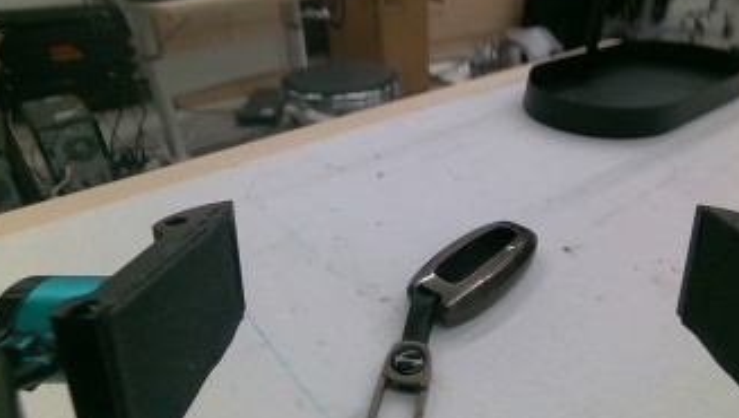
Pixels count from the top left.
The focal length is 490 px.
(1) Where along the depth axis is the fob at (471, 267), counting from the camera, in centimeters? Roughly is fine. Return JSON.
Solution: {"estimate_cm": 25}
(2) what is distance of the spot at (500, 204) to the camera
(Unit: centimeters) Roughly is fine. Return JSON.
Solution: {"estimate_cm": 34}
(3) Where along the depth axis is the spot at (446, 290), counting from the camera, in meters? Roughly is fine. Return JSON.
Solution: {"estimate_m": 0.24}
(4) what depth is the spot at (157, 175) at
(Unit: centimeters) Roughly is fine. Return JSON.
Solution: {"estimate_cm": 45}
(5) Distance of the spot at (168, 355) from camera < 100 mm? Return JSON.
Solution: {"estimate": true}
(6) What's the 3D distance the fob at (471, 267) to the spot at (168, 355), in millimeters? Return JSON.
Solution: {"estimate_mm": 199}
